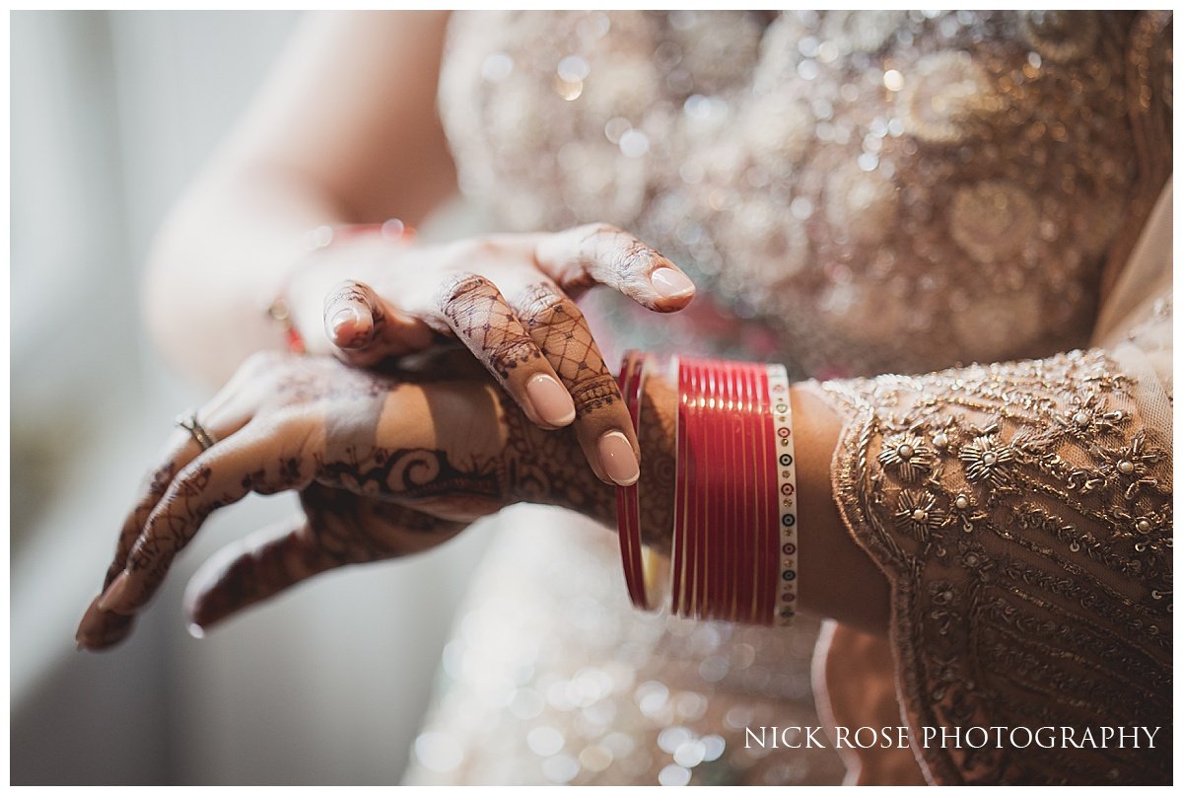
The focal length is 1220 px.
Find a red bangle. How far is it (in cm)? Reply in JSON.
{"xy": [325, 242], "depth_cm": 40.3}
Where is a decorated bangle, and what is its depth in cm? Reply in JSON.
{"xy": [733, 495], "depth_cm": 29.8}
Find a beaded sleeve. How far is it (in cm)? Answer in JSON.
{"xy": [1019, 551], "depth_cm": 29.5}
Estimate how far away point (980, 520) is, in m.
0.294
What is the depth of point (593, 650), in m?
0.489
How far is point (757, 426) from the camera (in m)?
0.302
